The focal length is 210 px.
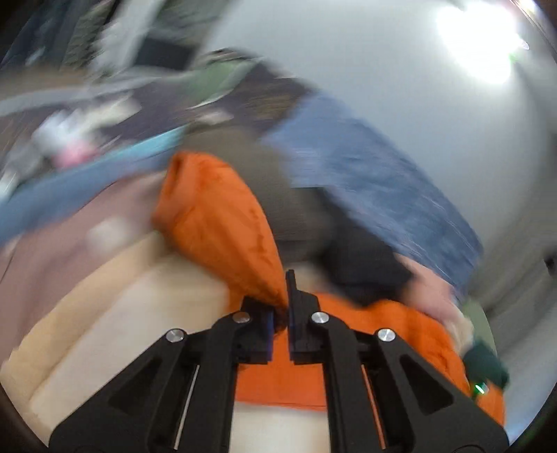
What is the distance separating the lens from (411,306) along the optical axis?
0.388 m

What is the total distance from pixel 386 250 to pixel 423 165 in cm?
99.6

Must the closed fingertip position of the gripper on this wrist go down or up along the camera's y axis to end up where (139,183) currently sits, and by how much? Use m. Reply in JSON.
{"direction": "up", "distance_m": 0.107}

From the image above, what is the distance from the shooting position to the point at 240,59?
3.315 feet

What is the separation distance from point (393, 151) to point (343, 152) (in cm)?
30.0

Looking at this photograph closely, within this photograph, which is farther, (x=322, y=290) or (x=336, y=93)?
(x=336, y=93)

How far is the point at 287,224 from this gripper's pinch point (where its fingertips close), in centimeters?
18.7

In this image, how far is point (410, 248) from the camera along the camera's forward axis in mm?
966

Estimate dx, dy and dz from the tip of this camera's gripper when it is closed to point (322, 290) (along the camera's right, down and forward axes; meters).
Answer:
(0.076, 0.081, 0.220)

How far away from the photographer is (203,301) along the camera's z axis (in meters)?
0.252

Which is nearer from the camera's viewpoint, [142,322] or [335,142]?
[142,322]

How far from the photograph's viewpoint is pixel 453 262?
0.976 metres

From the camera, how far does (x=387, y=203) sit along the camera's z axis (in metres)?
0.994

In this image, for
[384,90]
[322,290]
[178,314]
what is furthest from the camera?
[384,90]

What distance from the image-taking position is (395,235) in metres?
0.966

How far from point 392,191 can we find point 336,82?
2.282ft

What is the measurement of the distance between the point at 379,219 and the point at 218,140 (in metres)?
0.883

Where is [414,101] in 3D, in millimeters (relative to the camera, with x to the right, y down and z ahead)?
(807, -717, 932)

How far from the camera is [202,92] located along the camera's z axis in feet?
3.508

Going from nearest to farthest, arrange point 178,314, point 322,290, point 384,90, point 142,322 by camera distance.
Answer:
1. point 142,322
2. point 178,314
3. point 322,290
4. point 384,90

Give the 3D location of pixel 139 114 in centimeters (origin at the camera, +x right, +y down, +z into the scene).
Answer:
(-41.4, -32.1, 48.1)

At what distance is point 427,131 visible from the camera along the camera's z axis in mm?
976

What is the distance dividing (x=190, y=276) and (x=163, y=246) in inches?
2.42

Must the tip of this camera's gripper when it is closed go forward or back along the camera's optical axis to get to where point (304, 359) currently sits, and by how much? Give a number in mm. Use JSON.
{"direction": "back", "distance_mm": 63}

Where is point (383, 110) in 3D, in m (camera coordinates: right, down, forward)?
(0.605, -0.645, 1.005)

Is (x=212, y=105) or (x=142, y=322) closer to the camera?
(x=142, y=322)

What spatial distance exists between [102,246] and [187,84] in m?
1.315
